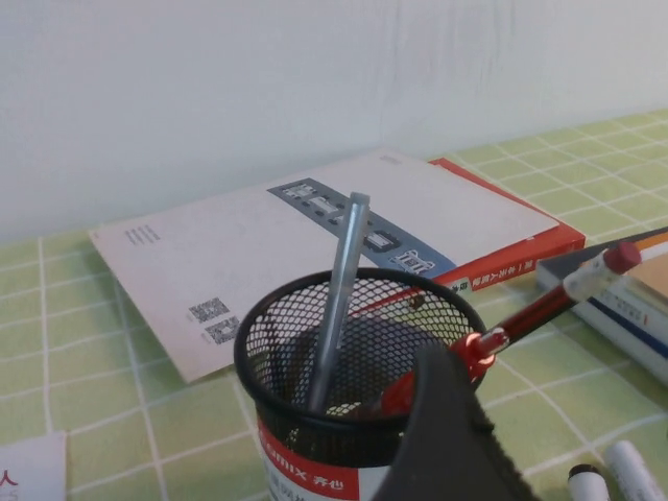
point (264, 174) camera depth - 58.8 cm
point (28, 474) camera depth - 30.5 cm
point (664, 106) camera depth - 72.5 cm
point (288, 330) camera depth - 26.0 cm
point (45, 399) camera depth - 35.2 cm
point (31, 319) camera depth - 42.0 cm
